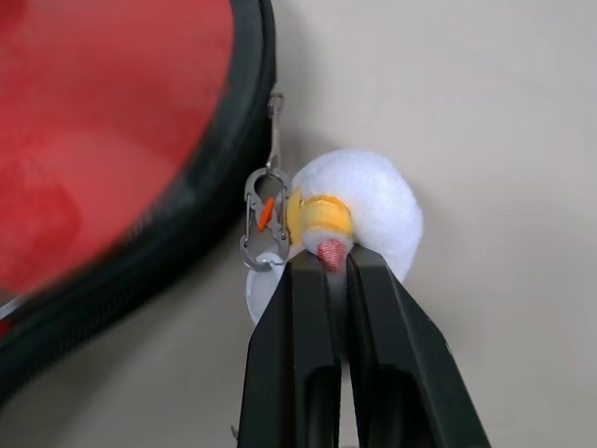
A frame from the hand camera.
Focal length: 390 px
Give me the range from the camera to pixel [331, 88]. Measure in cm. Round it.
16 cm
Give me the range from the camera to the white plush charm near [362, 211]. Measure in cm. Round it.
9 cm
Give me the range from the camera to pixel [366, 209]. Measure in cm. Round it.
9 cm
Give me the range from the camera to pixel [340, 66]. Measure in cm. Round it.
16 cm
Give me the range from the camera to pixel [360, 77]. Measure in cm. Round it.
16 cm
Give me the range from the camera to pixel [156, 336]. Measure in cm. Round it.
11 cm
